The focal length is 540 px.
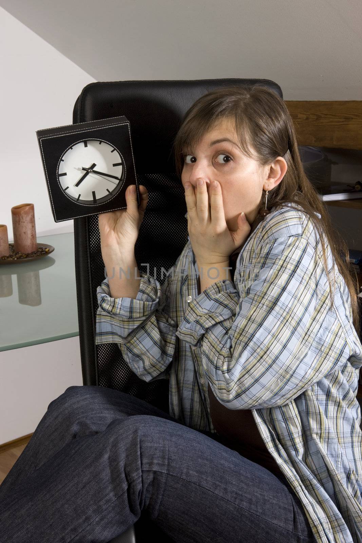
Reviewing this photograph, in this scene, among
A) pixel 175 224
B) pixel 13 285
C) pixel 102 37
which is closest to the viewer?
pixel 175 224

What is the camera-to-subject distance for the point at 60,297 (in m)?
1.32

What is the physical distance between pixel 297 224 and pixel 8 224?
1.31 meters

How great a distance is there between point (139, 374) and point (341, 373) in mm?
401

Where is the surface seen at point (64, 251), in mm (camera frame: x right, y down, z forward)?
(-379, -64, 1758)

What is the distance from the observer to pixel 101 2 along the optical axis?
150 cm

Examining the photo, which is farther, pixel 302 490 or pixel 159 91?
pixel 159 91

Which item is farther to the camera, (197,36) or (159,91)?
(197,36)

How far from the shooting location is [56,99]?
6.40 ft

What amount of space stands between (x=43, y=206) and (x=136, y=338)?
112 cm

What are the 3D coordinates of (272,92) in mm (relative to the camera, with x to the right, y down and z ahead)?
(177, -348, 1042)

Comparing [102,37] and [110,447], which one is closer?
[110,447]

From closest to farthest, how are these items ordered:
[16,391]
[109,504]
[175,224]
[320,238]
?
[109,504] → [320,238] → [175,224] → [16,391]

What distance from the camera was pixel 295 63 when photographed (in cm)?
147

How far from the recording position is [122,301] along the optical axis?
1044 millimetres

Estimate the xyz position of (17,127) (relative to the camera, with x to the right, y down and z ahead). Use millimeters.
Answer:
(-575, -507, 1892)

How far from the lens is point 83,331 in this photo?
1.10 m

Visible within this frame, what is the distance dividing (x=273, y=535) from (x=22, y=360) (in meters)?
1.47

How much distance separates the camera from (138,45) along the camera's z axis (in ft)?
5.47

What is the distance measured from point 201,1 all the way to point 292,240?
0.78m

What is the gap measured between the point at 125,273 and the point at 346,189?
3.23 ft

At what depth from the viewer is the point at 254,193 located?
99 centimetres

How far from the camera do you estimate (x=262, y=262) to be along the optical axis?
0.89 meters
